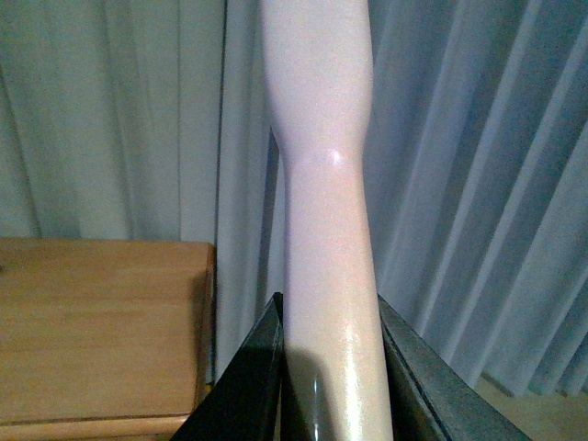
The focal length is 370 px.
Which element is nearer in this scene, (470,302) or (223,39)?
(223,39)

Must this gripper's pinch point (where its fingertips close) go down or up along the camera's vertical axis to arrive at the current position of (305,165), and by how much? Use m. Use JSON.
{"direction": "up", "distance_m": 0.038}

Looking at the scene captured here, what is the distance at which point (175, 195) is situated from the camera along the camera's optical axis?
2.399 feet

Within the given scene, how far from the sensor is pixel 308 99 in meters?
0.101

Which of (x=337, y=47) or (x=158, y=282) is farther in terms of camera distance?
(x=158, y=282)

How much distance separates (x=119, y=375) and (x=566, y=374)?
50.45 inches

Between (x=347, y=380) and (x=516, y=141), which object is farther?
(x=516, y=141)

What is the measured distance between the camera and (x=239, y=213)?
2.412 ft

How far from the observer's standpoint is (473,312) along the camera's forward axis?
3.175 feet

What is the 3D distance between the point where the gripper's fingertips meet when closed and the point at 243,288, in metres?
0.763

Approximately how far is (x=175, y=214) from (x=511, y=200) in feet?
2.295

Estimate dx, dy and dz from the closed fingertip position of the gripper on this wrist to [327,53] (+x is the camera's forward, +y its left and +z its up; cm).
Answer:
(0.4, -0.2, 7.1)

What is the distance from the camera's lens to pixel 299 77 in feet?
0.339

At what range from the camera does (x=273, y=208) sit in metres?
0.745

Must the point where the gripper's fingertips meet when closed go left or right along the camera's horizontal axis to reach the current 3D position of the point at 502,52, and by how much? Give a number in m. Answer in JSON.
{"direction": "right", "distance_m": 0.360}

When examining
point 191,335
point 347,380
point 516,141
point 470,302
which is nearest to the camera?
point 347,380

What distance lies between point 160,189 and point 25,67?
0.287 meters

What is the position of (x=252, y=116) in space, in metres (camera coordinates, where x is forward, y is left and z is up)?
(0.653, 0.075, 0.194)

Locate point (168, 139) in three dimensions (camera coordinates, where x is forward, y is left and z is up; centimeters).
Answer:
(67.9, 23.4, 15.9)

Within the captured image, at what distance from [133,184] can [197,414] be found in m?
0.722

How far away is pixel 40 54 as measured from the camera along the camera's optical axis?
584 millimetres

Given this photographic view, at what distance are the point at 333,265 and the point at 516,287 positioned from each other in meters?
1.013

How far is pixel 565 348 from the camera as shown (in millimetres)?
1040

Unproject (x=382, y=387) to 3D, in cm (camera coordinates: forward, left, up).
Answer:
(7.5, -1.8, -3.4)

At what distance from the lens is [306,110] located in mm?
101

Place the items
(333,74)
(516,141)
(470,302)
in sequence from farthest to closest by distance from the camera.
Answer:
(470,302) → (516,141) → (333,74)

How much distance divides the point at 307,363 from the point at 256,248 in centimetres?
72.8
